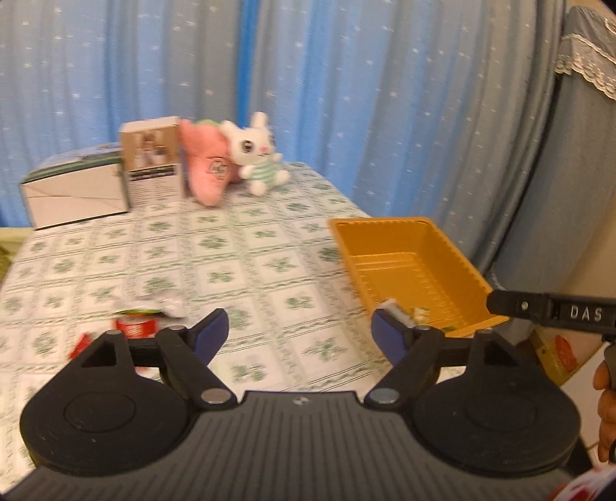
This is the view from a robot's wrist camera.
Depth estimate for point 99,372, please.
5.9 cm.
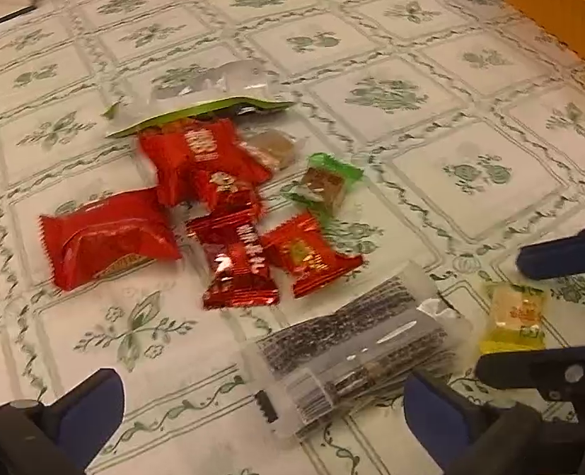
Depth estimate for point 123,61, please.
37.3 cm.
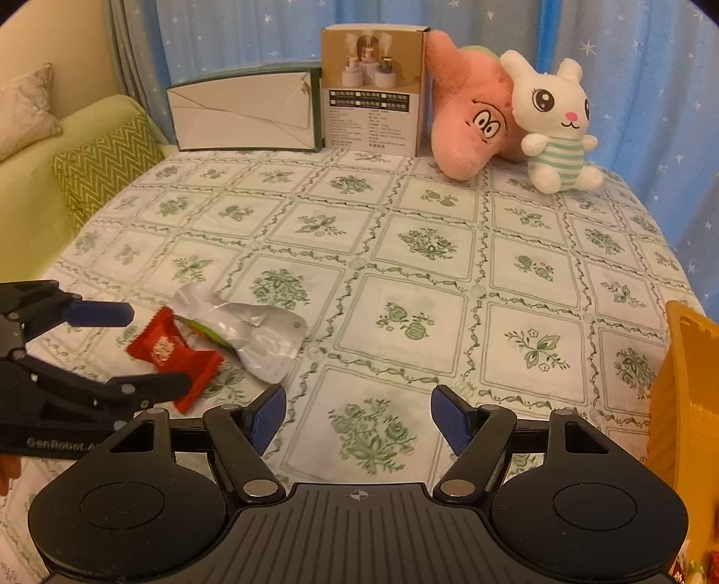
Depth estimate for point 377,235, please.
29.9 cm.
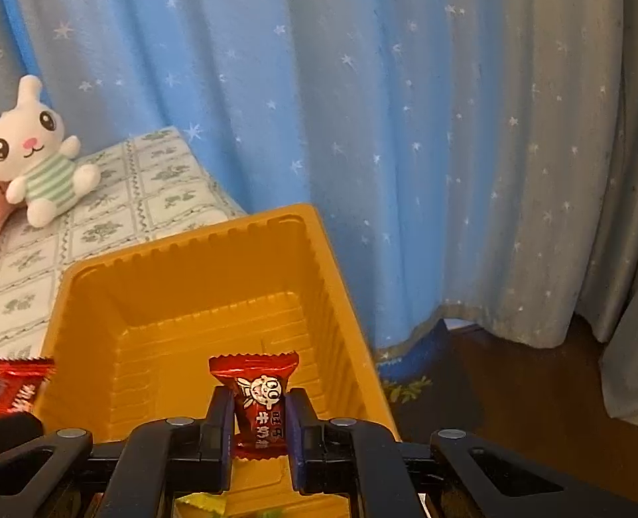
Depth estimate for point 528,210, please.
102.5 cm.
